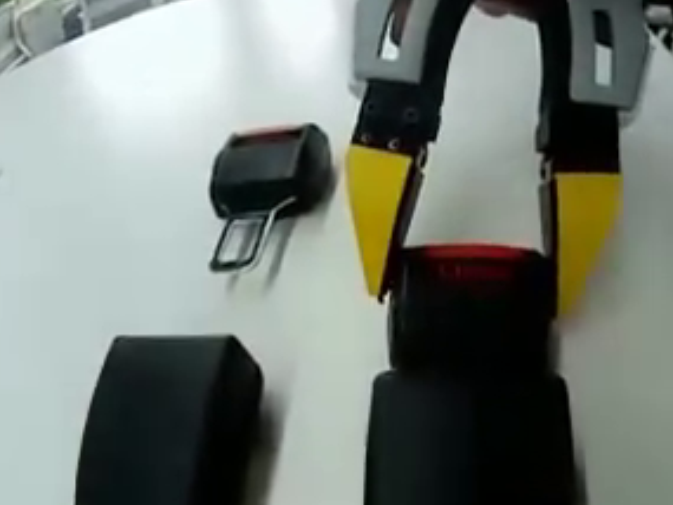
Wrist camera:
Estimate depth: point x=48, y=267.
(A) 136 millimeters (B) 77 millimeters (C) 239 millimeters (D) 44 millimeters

(C) 239 millimeters

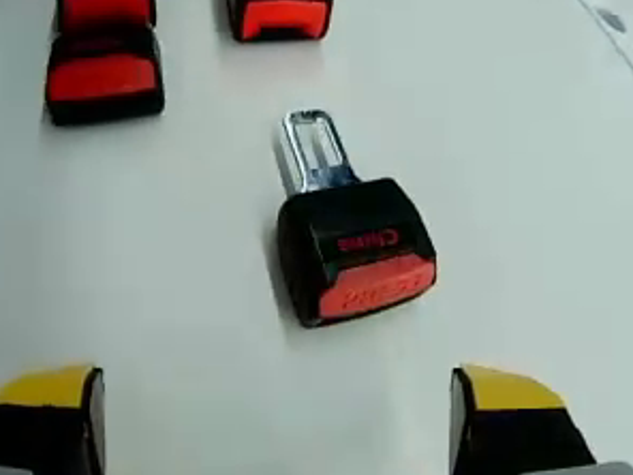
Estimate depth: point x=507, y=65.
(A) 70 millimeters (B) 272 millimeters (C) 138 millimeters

(B) 272 millimeters

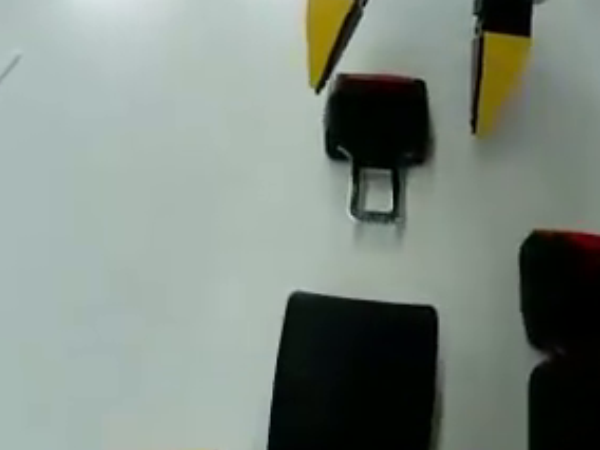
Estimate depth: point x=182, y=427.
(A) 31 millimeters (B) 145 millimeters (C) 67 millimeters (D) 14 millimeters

(B) 145 millimeters

